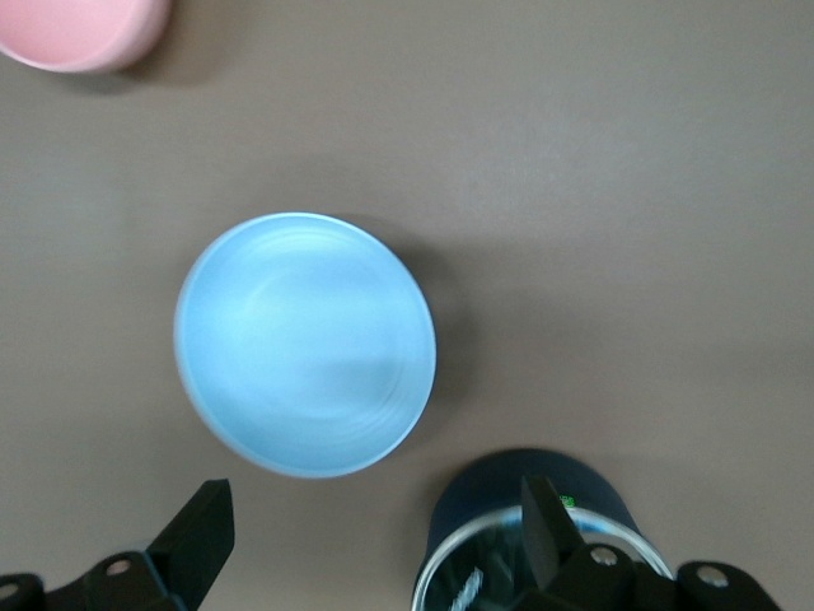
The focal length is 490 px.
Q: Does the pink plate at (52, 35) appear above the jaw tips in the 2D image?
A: yes
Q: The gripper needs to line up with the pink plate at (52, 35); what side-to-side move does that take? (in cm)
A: 24.5 cm left
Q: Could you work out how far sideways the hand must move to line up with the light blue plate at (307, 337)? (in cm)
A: 6.7 cm left
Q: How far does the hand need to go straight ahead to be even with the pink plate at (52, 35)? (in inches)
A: approx. 8.6 in
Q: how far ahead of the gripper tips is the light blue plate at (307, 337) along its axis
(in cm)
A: approx. 22.2 cm
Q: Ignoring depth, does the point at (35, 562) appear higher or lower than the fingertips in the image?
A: lower
